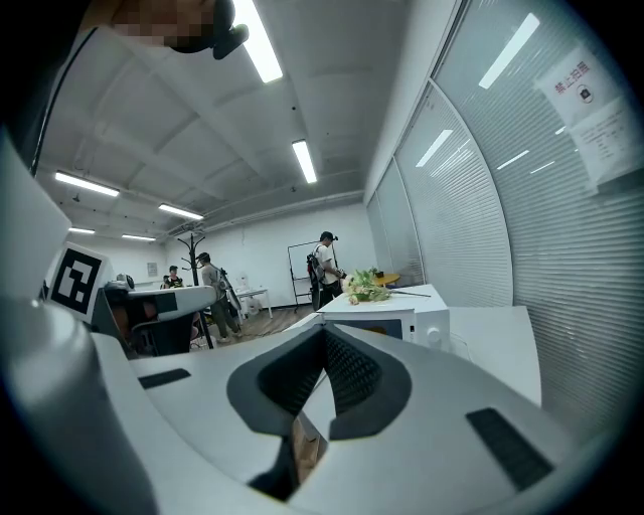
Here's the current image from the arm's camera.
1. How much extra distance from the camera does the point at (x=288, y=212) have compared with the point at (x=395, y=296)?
Looks like 13.5 ft.
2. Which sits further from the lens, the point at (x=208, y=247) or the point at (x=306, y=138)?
The farther one is the point at (x=208, y=247).
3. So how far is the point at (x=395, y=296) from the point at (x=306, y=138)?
About 12.0 ft.
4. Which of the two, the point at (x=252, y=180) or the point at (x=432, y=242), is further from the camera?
The point at (x=252, y=180) lies farther out.
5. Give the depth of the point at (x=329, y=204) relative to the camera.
Close to 14.8 ft.
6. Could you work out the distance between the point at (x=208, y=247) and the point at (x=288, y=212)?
I'd say 11.6 ft.
